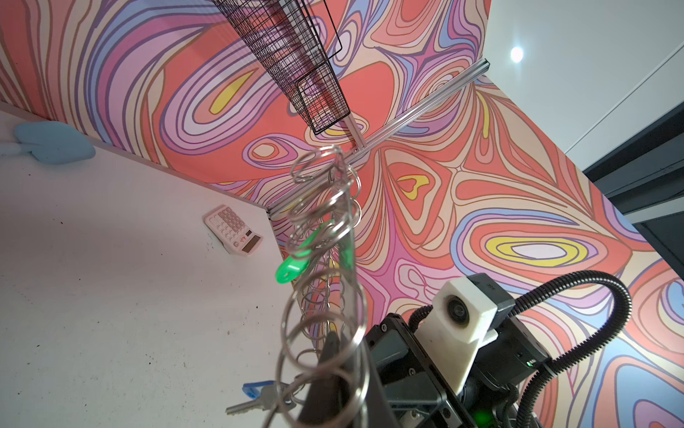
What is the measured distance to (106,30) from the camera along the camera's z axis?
0.380m

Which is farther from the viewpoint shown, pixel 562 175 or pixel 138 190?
pixel 562 175

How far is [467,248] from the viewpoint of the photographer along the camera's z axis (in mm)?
744

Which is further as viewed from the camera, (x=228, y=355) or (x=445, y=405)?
(x=228, y=355)

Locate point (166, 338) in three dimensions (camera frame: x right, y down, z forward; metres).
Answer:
(-0.297, 0.196, 0.411)

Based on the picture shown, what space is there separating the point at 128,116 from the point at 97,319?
0.370 meters

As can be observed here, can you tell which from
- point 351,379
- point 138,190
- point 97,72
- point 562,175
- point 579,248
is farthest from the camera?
point 562,175

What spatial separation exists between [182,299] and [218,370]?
14.3 cm

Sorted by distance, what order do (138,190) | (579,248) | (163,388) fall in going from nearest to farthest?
(163,388), (138,190), (579,248)

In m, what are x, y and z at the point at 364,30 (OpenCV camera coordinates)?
(0.056, -0.420, 0.581)

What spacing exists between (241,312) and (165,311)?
17.6 cm

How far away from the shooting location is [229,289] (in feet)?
1.922

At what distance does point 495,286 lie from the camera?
171mm

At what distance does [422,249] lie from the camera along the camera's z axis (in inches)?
31.00

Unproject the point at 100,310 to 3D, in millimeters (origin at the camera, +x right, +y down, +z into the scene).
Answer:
(-350, 130, 352)

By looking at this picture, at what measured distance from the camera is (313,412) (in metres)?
0.061

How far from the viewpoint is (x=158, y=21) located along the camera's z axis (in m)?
0.400

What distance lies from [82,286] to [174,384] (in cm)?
19.3

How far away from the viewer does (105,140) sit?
0.506 meters

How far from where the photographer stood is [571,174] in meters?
0.686

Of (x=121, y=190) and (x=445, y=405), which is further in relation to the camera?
(x=121, y=190)

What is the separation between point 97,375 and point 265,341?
329 mm

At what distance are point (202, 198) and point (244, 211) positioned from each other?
15.7 centimetres
